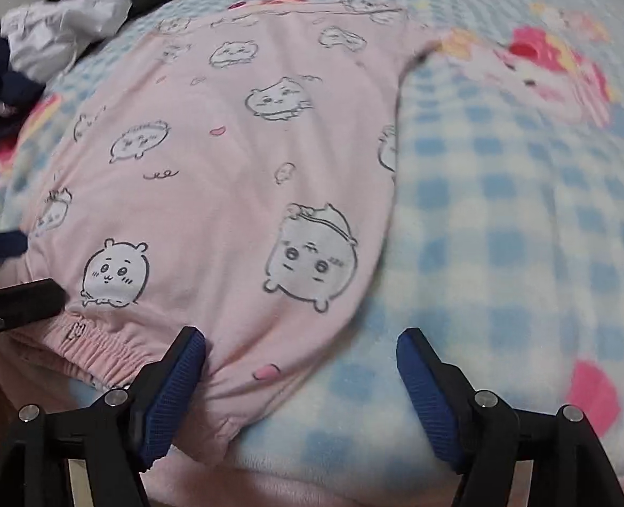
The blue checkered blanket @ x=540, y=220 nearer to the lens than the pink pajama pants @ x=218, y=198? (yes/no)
Yes
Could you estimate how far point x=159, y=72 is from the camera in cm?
Approx. 22.6 cm
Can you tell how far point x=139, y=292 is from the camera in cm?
Approx. 11.8 cm
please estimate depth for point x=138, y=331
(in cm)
Approx. 11.3 cm
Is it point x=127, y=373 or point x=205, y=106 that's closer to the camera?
Point x=127, y=373
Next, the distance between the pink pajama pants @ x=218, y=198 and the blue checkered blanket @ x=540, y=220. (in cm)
Approx. 13.9 cm
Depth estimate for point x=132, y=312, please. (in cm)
Approx. 11.4 cm
